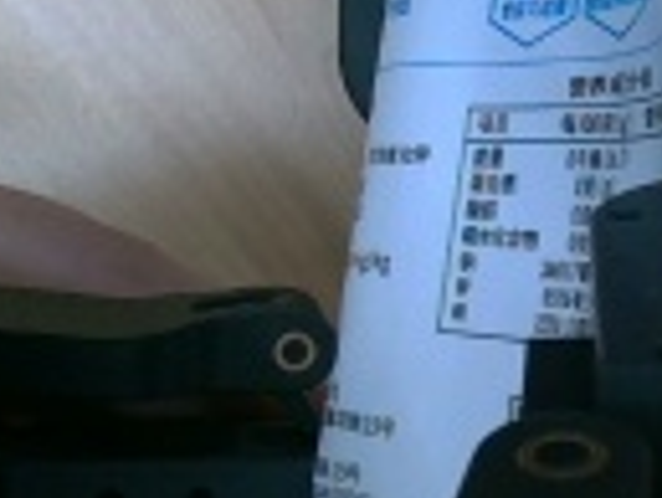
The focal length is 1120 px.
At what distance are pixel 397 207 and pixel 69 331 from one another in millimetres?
40

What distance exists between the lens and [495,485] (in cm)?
7.0

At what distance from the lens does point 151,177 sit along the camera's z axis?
0.920 feet

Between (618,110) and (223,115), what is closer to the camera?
(618,110)

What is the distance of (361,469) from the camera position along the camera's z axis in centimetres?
13.0

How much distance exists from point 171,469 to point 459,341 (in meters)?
0.041

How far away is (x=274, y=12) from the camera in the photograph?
0.270m

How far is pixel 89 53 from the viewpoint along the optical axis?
0.921 feet

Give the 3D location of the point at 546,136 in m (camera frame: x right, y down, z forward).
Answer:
(0.026, -0.013, 0.130)

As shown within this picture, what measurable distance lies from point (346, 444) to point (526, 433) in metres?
0.061

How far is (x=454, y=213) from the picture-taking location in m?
0.134

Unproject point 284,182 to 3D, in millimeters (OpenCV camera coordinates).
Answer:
(-9, -16, 273)

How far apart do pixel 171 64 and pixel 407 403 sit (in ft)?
0.549

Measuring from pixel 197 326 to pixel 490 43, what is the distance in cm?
5.0

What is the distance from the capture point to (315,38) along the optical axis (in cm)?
26.8

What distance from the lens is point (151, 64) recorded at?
0.277 metres

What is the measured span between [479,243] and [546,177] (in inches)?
0.43

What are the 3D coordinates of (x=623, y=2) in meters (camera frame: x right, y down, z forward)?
(0.034, -0.029, 0.127)

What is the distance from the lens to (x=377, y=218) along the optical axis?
5.58 inches

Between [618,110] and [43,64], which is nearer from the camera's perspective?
[618,110]
